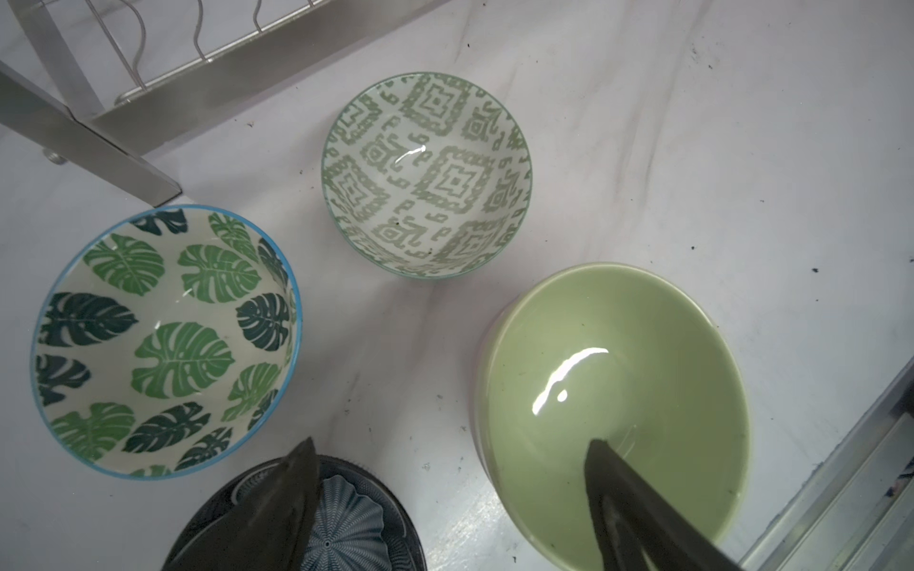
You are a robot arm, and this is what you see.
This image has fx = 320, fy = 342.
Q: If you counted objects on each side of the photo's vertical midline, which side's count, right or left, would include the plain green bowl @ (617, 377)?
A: right
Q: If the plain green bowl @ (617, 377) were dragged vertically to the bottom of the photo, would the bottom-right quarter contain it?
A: yes
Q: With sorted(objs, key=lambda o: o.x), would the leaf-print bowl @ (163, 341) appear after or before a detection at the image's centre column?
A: before
